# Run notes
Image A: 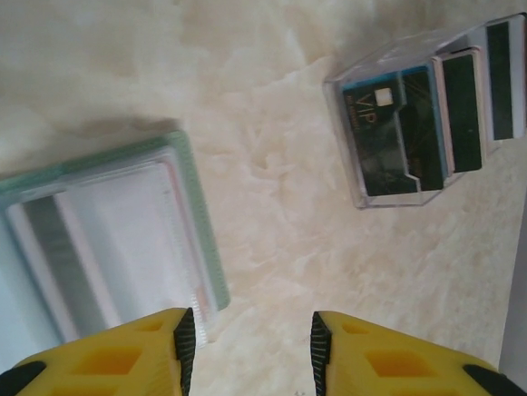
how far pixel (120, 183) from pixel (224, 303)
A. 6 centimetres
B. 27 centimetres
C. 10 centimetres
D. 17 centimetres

C

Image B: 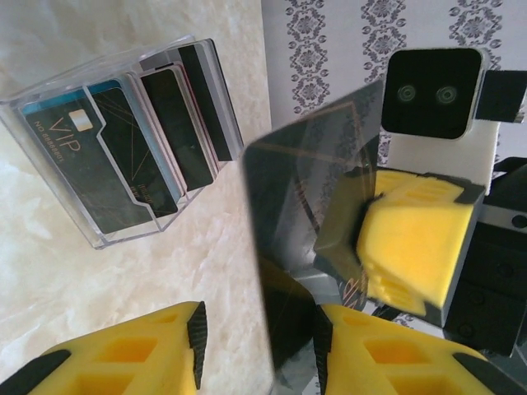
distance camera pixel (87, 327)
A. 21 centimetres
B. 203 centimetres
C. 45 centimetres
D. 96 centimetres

A

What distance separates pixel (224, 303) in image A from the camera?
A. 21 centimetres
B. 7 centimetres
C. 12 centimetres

A

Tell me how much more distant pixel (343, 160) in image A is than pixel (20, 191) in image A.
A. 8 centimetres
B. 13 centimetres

B

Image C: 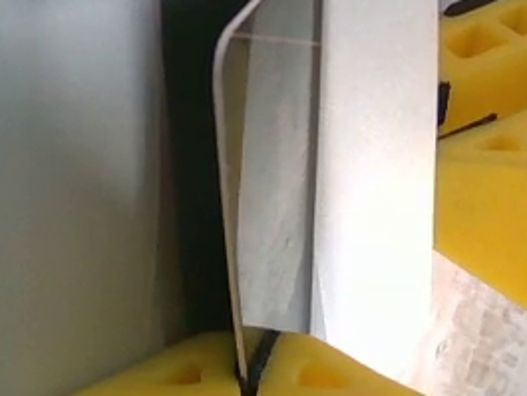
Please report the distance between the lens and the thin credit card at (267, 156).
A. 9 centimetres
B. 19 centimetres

A

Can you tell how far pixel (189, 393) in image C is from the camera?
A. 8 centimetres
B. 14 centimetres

A

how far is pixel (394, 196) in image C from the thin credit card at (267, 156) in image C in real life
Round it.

2 centimetres

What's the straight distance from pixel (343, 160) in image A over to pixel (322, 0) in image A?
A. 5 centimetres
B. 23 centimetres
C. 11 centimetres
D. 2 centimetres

C

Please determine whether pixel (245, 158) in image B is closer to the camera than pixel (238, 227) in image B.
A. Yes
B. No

A

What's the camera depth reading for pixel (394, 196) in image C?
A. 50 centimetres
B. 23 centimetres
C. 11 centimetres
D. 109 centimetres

C

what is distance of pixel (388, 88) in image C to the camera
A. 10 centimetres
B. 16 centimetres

A

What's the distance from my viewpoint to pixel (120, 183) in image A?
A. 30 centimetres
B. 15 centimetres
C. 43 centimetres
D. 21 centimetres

B

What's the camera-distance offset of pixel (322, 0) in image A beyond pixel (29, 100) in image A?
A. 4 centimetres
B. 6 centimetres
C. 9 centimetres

C

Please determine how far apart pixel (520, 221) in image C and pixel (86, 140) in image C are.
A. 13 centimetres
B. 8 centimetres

B

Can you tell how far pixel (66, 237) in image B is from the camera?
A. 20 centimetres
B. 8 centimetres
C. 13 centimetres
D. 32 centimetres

A

